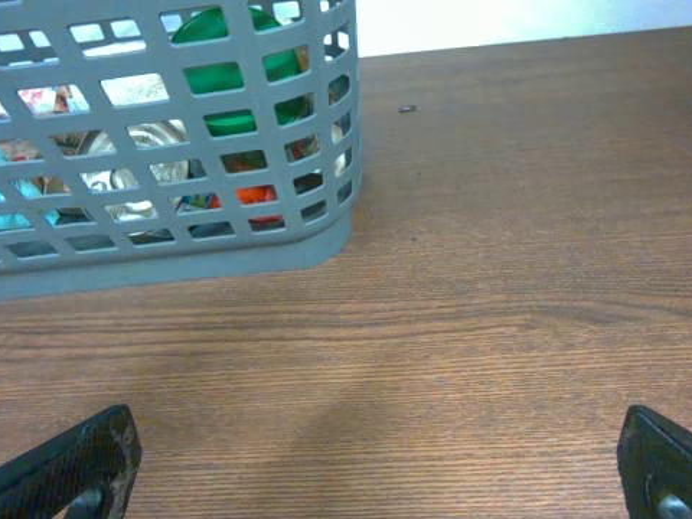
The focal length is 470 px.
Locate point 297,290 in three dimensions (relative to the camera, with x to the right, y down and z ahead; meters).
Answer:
(-0.031, 0.020, 0.310)

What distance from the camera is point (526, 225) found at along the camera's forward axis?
32.2 cm

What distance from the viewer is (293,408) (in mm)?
250

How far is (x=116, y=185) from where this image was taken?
0.27m

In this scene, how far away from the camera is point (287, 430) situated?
242 millimetres

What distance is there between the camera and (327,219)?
29.8cm

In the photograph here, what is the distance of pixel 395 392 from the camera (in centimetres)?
24.7

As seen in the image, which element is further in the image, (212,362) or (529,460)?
(212,362)

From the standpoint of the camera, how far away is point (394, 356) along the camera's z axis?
263mm

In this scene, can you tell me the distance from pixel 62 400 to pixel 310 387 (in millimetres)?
143

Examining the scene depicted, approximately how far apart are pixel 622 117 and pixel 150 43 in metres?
0.39

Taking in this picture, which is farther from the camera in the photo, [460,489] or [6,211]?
[6,211]

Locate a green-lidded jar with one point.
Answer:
(221, 33)

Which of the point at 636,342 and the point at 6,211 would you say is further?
the point at 6,211

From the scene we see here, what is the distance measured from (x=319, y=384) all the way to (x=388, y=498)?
7.0 centimetres

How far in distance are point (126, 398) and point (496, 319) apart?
0.708ft

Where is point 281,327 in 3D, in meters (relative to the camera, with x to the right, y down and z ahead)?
(-0.038, 0.042, 0.290)

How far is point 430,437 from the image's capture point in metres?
0.23
